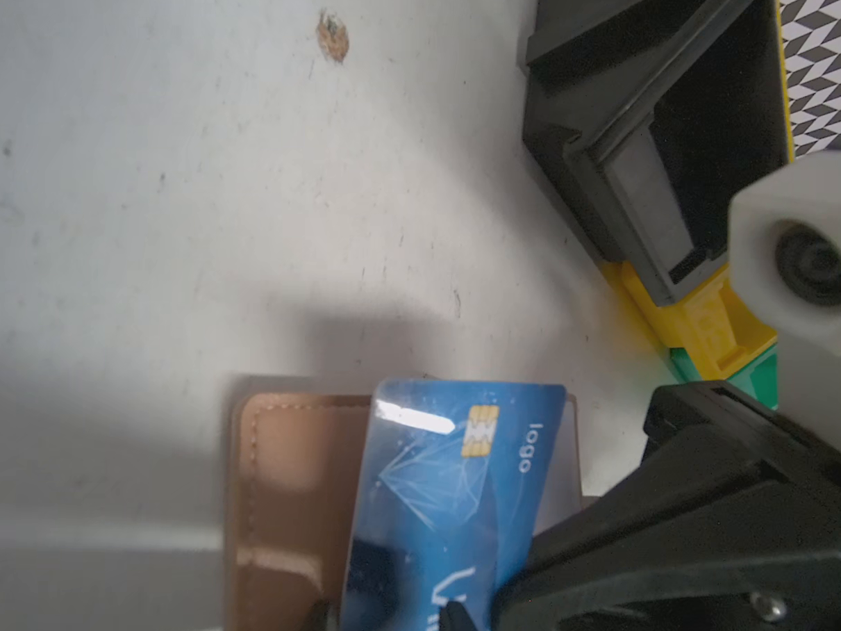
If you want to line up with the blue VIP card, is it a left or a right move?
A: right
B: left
A
